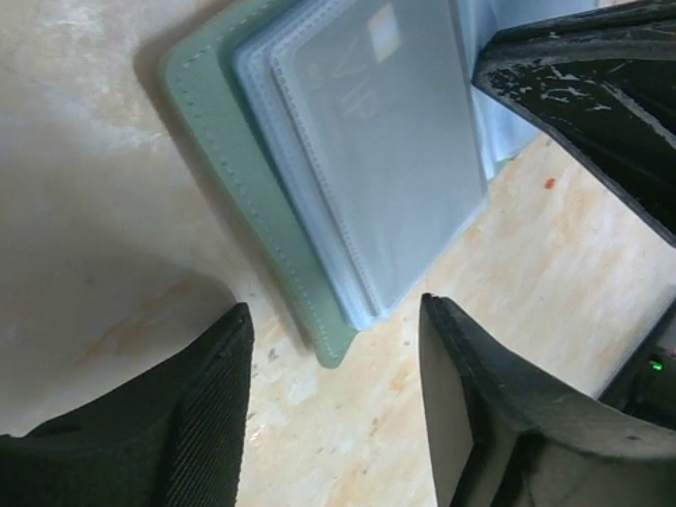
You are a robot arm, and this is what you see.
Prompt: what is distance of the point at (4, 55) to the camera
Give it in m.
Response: 0.093

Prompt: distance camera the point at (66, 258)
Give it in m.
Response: 0.114

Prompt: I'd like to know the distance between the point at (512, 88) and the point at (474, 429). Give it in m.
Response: 0.108

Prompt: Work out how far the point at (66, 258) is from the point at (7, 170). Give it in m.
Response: 0.020

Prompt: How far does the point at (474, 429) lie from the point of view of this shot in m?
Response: 0.097

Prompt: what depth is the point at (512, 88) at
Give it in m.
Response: 0.170

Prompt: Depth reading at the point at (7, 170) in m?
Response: 0.100

